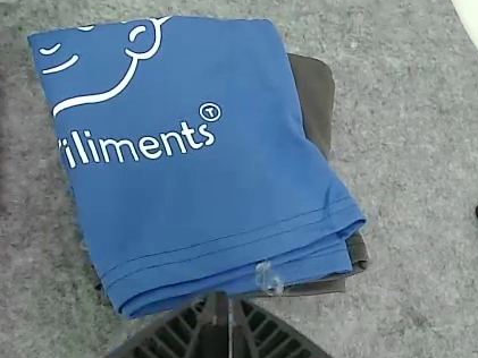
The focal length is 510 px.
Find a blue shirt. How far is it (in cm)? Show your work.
Pixel: (200, 179)
Opposite edges: (165, 17), (241, 291)
Span in the image = √((241 − 165)² + (291 − 17)²) = 284 px
Real span ≈ 16.7 cm
Depth = focal length × real span ÷ span in the image = 510 × 16.7 ÷ 284 = 30.0 cm
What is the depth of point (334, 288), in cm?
30.6
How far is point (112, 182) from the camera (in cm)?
25.6
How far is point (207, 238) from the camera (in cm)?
26.1
